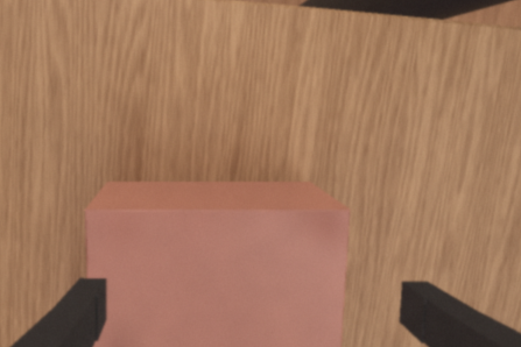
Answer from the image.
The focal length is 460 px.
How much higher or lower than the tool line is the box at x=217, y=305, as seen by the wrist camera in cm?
2.0 centimetres down
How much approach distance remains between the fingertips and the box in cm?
approximately 4.3 centimetres
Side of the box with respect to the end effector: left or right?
left
